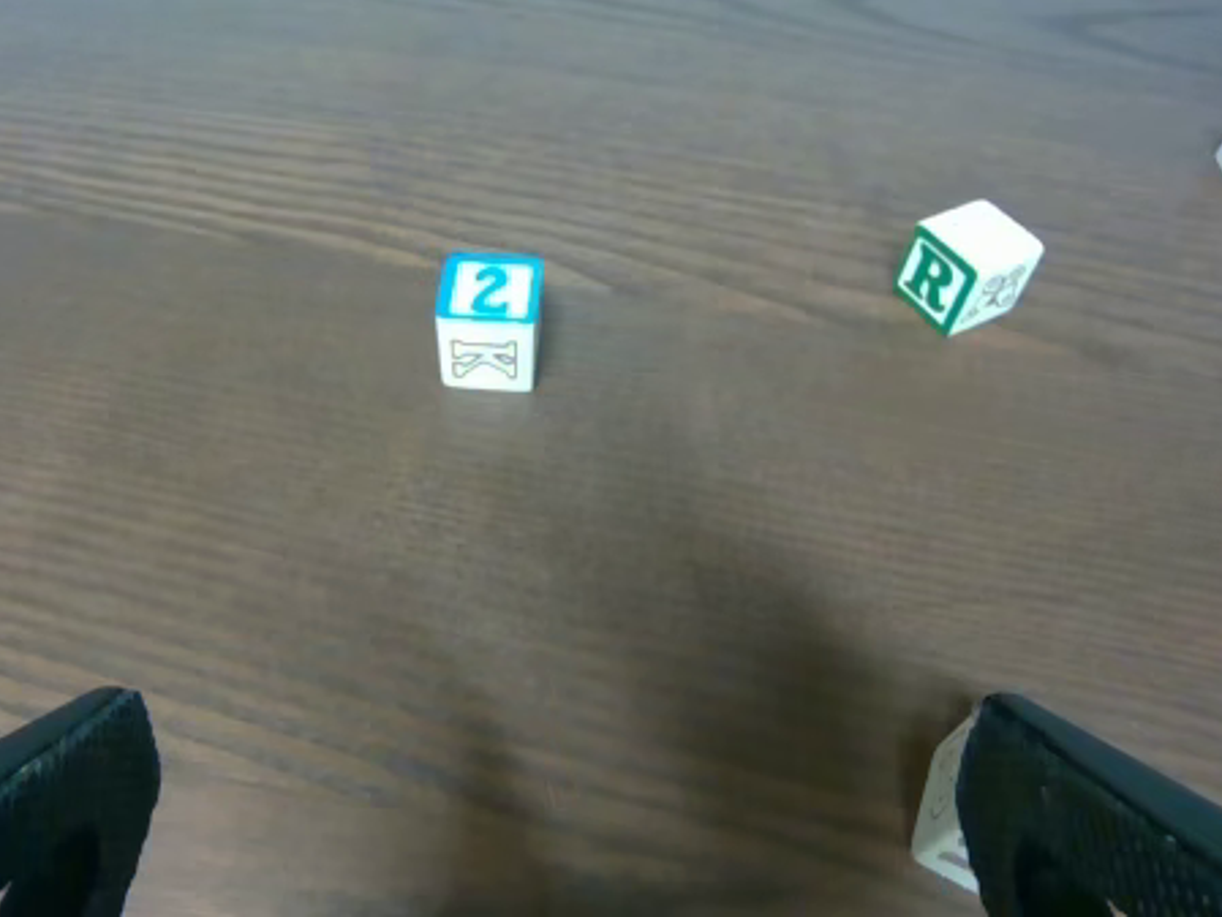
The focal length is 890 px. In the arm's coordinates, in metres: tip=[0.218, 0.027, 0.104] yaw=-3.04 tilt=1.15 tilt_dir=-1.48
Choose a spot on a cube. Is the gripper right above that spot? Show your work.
Cube: pixel (493, 281)
Going straight down, the gripper lands: below the picture
Error right in the picture ≈ -0.015 m
Error up in the picture ≈ 0.167 m
Picture right, in the arm's axes = (cos(yaw), sin(yaw)) = (cos(-3.04), sin(-3.04)) = (-0.995, -0.101)
Picture up, in the arm's axes = (-sin(yaw), cos(yaw)) = (0.101, -0.995)
Move = error right × picture right + error up × picture up = -0.015 × (-0.995, -0.101) + 0.167 × (0.101, -0.995) = (0.032, -0.165) m
Goal = tip + move = (0.218, 0.027) + (0.032, -0.165) = (0.250, -0.138) m
Length of the move = √(0.032² + (-0.165)²) = 0.168 m
Lined up (within 0.02 m)? 0.168 ≥ 0.02, so no
